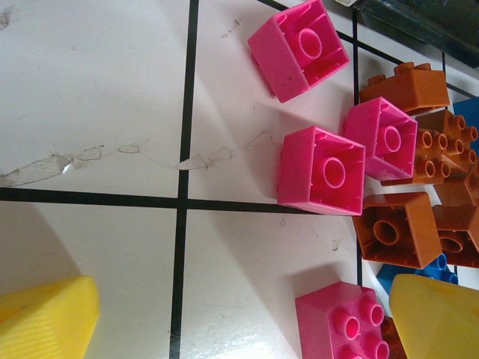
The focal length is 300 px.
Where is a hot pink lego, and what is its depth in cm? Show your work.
Pixel: (322, 167)
Endpoints: (279, 167), (364, 173)
Size in the image = sqrt((364 - 279)^2 + (173 - 167)^2) = 85 px
Physical size ≈ 3.7 cm
Distance from the camera = focal length * physical size / size in the image = 300 * 3.7 / 85 = 13.1 cm
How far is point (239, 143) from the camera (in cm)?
12.8
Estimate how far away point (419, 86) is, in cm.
14.5
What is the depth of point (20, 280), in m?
0.086
